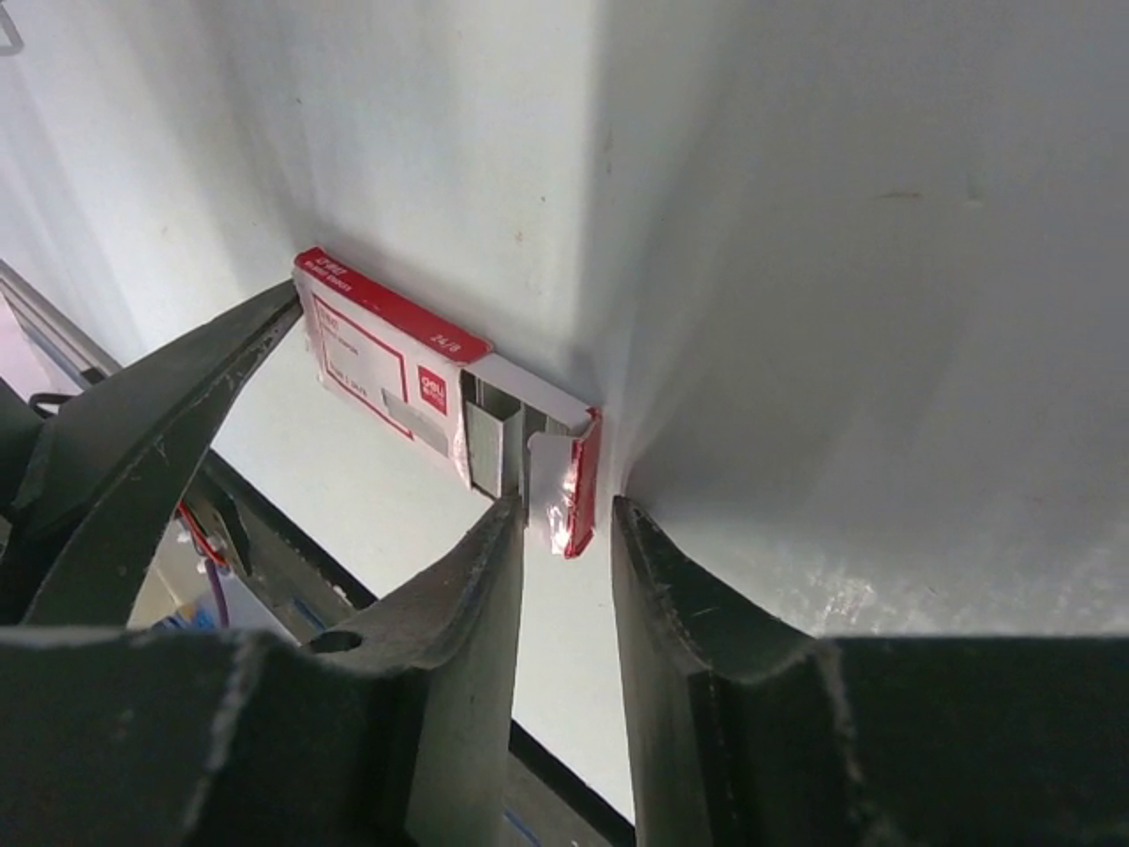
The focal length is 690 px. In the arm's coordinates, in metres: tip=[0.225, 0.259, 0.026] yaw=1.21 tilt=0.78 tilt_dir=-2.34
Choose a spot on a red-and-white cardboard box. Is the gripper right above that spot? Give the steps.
Red-and-white cardboard box: at (512, 433)
Where the gripper would land: (566, 505)
Offset right in the picture: about -0.011 m
Offset up in the picture: about 0.016 m
Picture right, in the arm's axes = (cos(yaw), sin(yaw)) = (cos(1.21), sin(1.21)) = (0.353, 0.936)
Picture up, in the arm's axes = (-sin(yaw), cos(yaw)) = (-0.936, 0.353)
Move = offset right * picture right + offset up * picture up = -0.011 * (0.353, 0.936) + 0.016 * (-0.936, 0.353) = (-0.019, -0.005) m
Target = tip + move = (0.225, 0.259) + (-0.019, -0.005) = (0.206, 0.254) m
Length of the move = sqrt((-0.019)^2 + (-0.005)^2) = 0.01965 m
Lined up (within 0.02 m)? 0.01965 < 0.02, so yes
